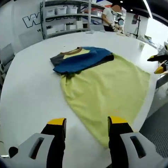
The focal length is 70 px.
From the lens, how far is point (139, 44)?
1.843 feet

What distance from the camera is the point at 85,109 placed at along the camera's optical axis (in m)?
0.17

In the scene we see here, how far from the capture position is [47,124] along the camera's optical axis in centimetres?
7.6

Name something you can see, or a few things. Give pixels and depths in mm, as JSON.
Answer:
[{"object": "garment", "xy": [104, 87], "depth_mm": 216}]

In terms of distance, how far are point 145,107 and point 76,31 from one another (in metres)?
3.12

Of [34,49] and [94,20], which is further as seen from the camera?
[94,20]

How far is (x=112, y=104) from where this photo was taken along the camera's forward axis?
178mm

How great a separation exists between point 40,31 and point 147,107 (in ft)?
9.45

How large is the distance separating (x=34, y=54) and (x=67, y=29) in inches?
84.71

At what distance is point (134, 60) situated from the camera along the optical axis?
360mm

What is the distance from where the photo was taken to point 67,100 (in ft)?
0.61

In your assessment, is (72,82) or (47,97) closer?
(47,97)

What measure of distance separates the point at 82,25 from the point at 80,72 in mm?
2654

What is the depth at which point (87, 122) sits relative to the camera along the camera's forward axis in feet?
0.49

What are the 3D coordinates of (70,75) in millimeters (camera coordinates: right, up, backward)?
(-46, 29, -250)

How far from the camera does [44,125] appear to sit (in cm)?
14.1

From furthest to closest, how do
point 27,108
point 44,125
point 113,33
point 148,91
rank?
point 113,33, point 148,91, point 27,108, point 44,125

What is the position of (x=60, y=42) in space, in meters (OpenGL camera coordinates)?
(-0.216, 0.369, -0.573)
